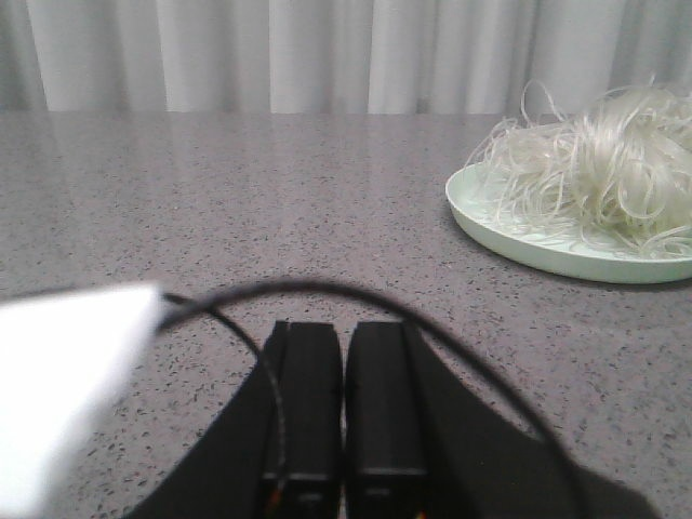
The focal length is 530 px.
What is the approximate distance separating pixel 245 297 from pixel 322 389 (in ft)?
0.633

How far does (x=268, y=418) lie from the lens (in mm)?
78

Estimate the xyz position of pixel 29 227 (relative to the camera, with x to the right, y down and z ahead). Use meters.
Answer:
(-0.220, -0.005, 0.370)

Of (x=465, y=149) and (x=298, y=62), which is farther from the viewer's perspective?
(x=298, y=62)

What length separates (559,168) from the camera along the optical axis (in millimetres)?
347

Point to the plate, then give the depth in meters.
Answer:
[562,254], 0.288 meters

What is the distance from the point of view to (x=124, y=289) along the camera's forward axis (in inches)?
11.50

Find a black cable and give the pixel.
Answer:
(250, 293)

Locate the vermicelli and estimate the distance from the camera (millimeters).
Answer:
(606,162), 324 millimeters

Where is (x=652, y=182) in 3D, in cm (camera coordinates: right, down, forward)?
(17.8, -3.1, 31.2)

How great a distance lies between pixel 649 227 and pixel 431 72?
0.445 meters

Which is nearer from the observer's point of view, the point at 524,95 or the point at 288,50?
the point at 288,50

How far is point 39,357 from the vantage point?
0.427 ft

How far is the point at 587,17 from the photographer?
641 mm

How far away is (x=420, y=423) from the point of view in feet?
0.272

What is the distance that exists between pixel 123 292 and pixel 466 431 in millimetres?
252

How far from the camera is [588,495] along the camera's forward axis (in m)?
0.061

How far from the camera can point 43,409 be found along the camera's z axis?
0.421ft

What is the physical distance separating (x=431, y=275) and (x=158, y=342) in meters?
0.151

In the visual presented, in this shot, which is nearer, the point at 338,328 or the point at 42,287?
the point at 338,328
